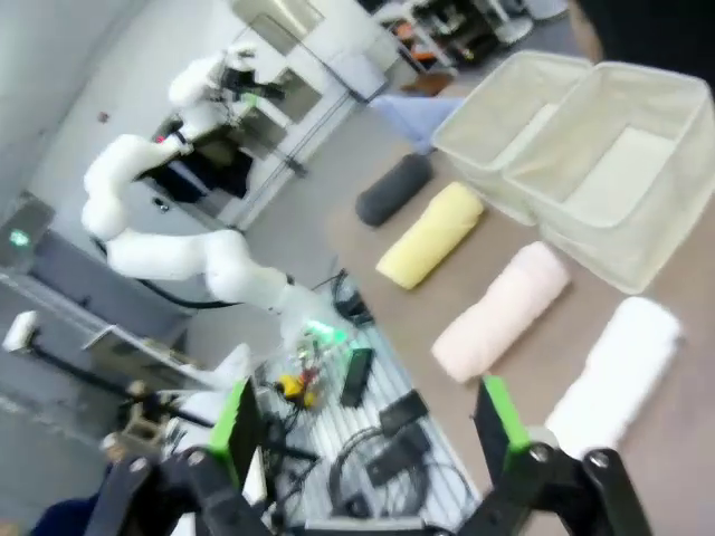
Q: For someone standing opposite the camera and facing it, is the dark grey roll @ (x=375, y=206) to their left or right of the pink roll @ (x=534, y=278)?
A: right
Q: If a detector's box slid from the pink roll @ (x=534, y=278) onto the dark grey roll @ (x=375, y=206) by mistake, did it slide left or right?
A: left
